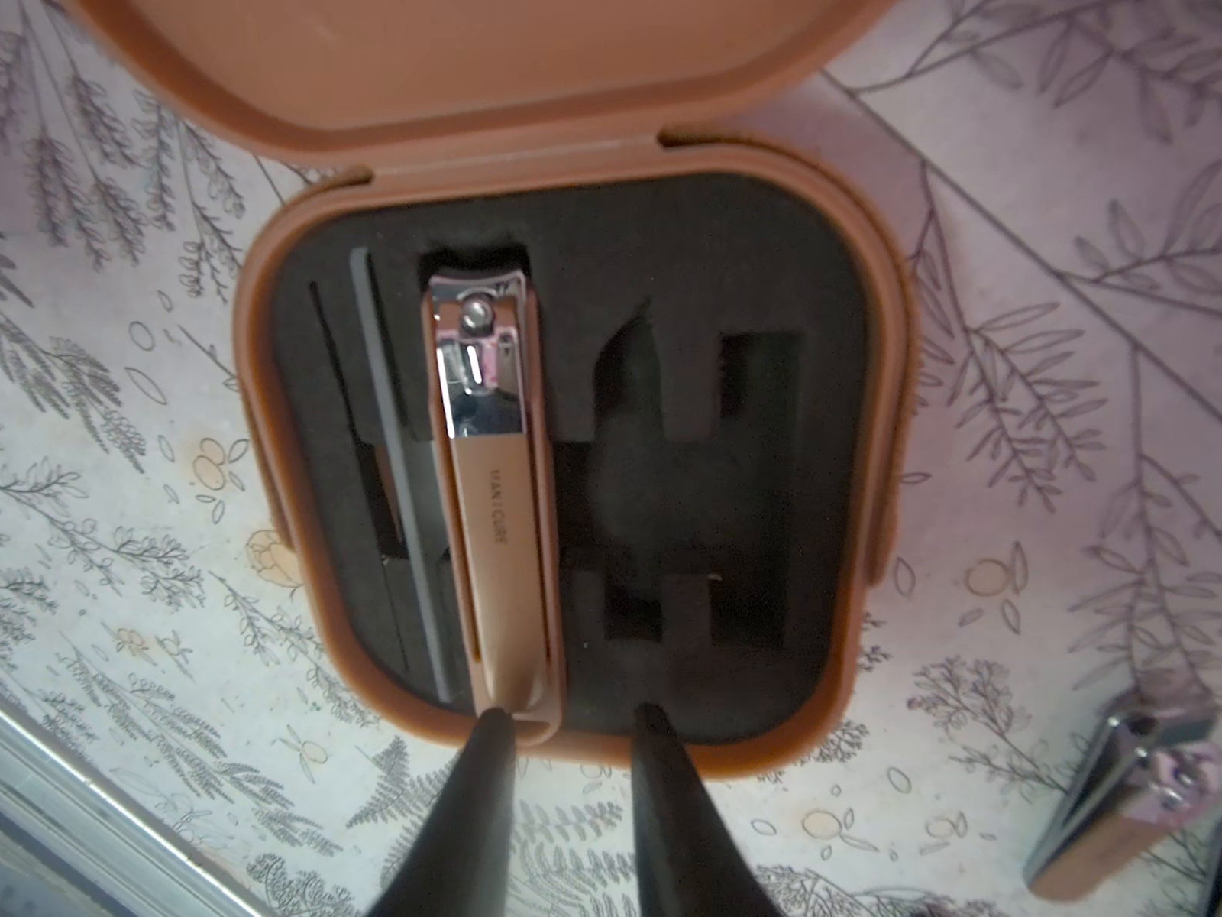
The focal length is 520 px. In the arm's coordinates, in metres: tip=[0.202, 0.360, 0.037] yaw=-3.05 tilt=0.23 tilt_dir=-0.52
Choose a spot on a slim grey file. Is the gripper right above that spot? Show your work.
Slim grey file: pixel (404, 475)
Going straight down, the gripper lands at: (585, 683)
Gap right in the picture ≈ -0.036 m
Gap up in the picture ≈ 0.042 m
Picture right, in the arm's axes = (cos(yaw), sin(yaw)) = (cos(-3.05), sin(-3.05)) = (-0.996, -0.091)
Picture up, in the arm's axes = (-sin(yaw), cos(yaw)) = (0.091, -0.996)
Move = gap right × picture right + gap up × picture up = -0.036 × (-0.996, -0.091) + 0.042 × (0.091, -0.996) = (0.040, -0.039) m
Goal = tip + move = (0.202, 0.360) + (0.040, -0.039) = (0.242, 0.321) m
Length of the move = √(0.040² + (-0.039)²) = 0.056 m
Lined up (within 0.02 m)? 0.056 ≥ 0.02, so no
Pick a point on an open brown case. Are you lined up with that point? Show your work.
Open brown case: pixel (884, 475)
Going straight down, the gripper lands at: (585, 683)
Gap right in the picture ≈ 0.047 m
Gap up in the picture ≈ 0.051 m
Picture right, in the arm's axes = (cos(yaw), sin(yaw)) = (cos(-3.05), sin(-3.05)) = (-0.996, -0.091)
Picture up, in the arm's axes = (-sin(yaw), cos(yaw)) = (0.091, -0.996)
Move = gap right × picture right + gap up × picture up = 0.047 × (-0.996, -0.091) + 0.051 × (0.091, -0.996) = (-0.042, -0.055) m
Goal = tip + move = (0.202, 0.360) + (-0.042, -0.055) = (0.160, 0.305) m
Length of the move = √((-0.042)² + (-0.055)²) = 0.069 m
Lined up (within 0.02 m)? 0.069 ≥ 0.02, so no
